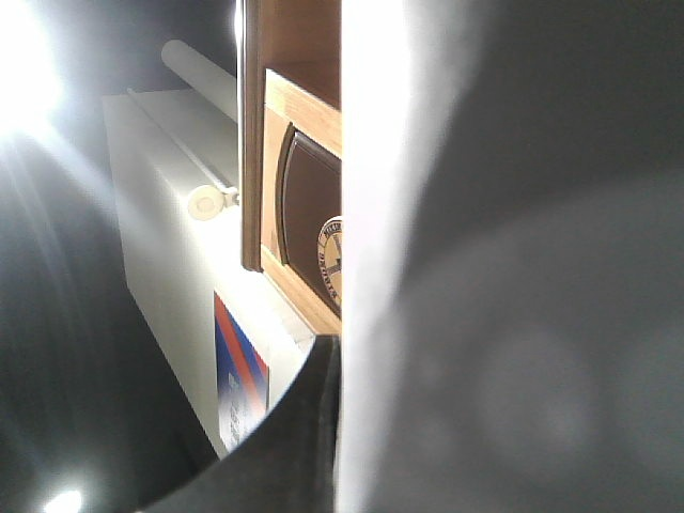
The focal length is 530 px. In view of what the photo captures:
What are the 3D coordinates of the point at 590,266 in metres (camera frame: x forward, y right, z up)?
(0.060, 0.028, -0.003)

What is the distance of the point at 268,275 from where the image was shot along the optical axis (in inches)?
49.01

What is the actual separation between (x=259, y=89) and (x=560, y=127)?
0.99m

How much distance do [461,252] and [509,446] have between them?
2.5cm

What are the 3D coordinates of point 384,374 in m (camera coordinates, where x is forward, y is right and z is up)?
(0.078, 0.006, -0.020)

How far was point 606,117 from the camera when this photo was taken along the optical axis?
0.06 meters

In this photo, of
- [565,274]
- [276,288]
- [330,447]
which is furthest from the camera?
[276,288]

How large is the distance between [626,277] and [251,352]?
1.51m

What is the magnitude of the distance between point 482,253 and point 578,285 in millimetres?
12

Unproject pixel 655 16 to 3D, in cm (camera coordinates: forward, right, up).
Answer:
(6.1, 3.6, 2.5)

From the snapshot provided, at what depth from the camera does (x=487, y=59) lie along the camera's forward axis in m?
0.07

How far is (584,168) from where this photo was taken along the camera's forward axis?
0.06m

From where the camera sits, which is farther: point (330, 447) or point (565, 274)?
point (330, 447)

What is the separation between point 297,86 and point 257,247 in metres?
0.48

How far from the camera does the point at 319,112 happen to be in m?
0.87

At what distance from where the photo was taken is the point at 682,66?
0.226ft

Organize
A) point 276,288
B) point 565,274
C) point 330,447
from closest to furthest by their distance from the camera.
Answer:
point 565,274
point 330,447
point 276,288

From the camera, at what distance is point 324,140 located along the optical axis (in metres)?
0.88

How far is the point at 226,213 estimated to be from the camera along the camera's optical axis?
158.7cm

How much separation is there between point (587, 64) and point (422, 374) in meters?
0.04

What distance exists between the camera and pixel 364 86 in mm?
90

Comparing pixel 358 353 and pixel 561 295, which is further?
pixel 358 353
